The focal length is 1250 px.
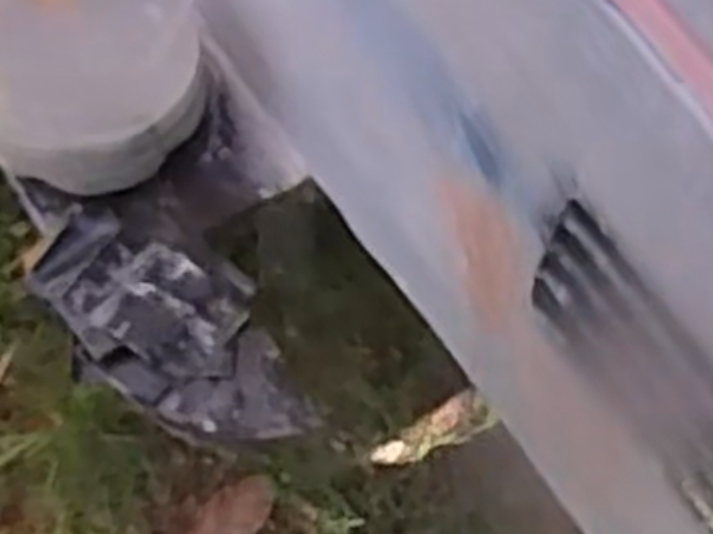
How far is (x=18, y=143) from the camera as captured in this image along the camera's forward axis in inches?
35.65

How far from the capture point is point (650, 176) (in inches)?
19.48

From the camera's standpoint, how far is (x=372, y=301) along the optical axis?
5.328 ft

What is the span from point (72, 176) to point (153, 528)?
0.69 metres

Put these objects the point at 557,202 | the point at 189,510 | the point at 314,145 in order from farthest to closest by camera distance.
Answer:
the point at 189,510, the point at 314,145, the point at 557,202

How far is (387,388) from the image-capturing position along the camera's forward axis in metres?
1.54

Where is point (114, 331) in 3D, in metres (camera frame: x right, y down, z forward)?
(-0.169, 0.044, 0.933)

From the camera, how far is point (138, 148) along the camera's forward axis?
922 mm

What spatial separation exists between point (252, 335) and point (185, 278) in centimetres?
6.4

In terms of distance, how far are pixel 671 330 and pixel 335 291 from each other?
1068mm

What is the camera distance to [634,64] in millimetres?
429

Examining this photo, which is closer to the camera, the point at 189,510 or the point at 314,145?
the point at 314,145

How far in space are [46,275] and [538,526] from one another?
0.74 meters

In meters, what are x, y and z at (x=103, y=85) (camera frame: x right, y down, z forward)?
(-0.179, -0.131, 0.917)

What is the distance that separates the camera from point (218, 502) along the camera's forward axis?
1.52 m

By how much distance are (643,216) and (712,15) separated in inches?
5.73

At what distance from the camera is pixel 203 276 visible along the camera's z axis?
37.26 inches

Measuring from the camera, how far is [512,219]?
68.3cm

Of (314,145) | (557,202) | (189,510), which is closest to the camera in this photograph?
(557,202)

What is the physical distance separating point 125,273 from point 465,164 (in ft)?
1.14

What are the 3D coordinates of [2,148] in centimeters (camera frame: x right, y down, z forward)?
(-24.6, -8.5, 91.7)

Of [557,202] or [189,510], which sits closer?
[557,202]
